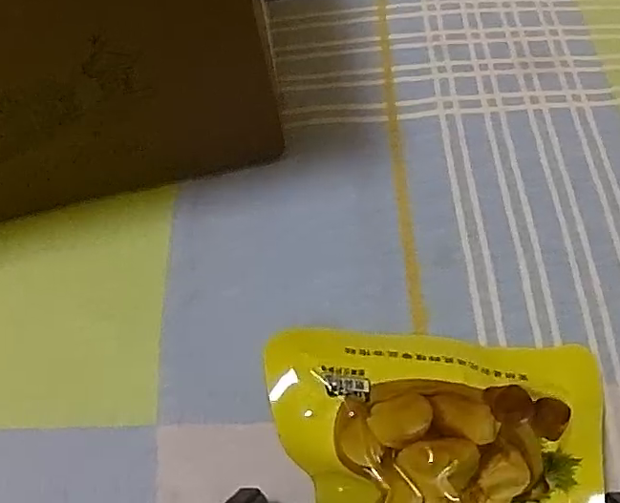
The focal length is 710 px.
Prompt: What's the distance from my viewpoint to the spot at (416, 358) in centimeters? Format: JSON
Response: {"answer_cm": 15.4}

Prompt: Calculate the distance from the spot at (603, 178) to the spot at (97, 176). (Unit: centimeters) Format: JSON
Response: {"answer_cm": 15.5}

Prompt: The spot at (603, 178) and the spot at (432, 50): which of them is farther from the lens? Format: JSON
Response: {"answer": "spot at (432, 50)"}

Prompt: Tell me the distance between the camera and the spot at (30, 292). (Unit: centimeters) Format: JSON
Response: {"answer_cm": 20.9}

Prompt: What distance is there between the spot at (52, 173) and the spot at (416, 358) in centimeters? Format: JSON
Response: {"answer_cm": 12.7}

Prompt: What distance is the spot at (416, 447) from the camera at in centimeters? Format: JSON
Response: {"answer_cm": 14.4}

